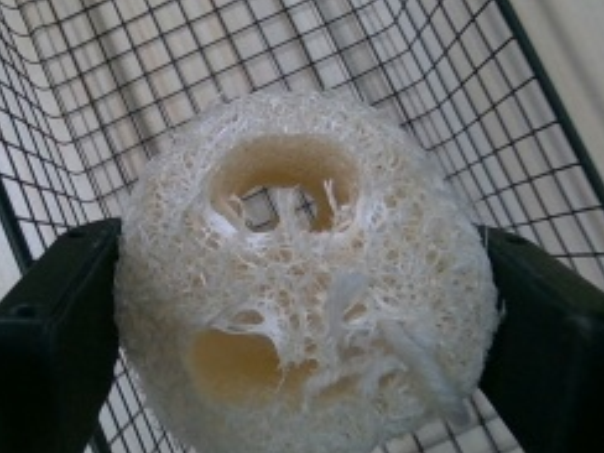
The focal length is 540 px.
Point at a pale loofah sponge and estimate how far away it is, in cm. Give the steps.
Pixel: (305, 332)
Endpoints: (219, 104), (370, 448)
Size in pixels = √((370 - 219)² + (448 - 104)²) = 376 px
Actual size ≈ 5.1 cm
Depth = focal length · actual size / size in pixels = 540 · 5.1 / 376 = 7.3 cm
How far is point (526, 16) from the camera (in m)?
0.218
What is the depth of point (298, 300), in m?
0.070
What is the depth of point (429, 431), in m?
0.208
